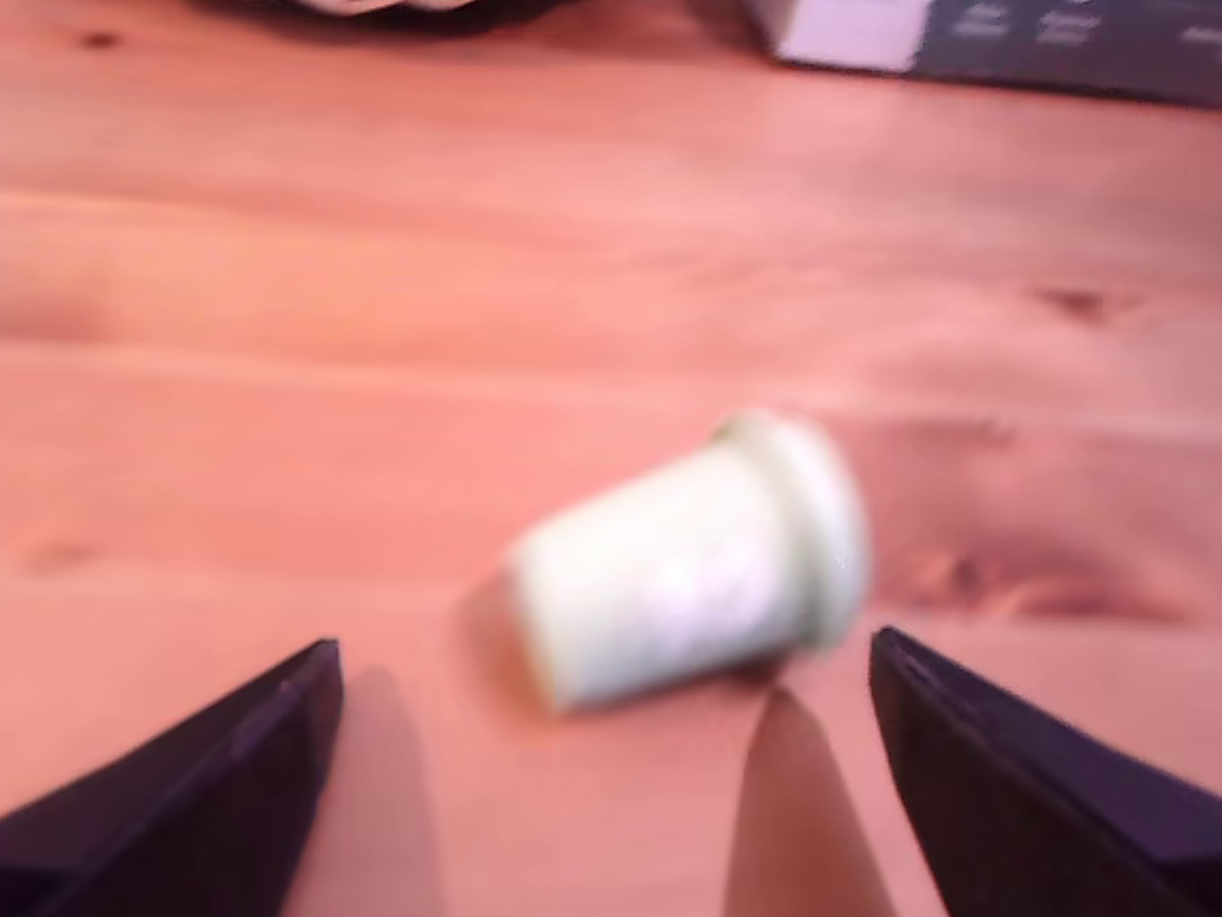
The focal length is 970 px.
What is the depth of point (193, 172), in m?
0.22
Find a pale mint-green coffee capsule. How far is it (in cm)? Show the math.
Pixel: (723, 558)
Endpoints: (666, 467), (717, 668)
Span in pixels = √((717 − 666)² + (668 − 467)²) = 207 px
Physical span ≈ 2.9 cm
Distance = focal length × physical span ÷ span in pixels = 970 × 2.9 ÷ 207 = 13.6 cm
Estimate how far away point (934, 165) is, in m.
0.26
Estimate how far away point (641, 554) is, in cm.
13.0
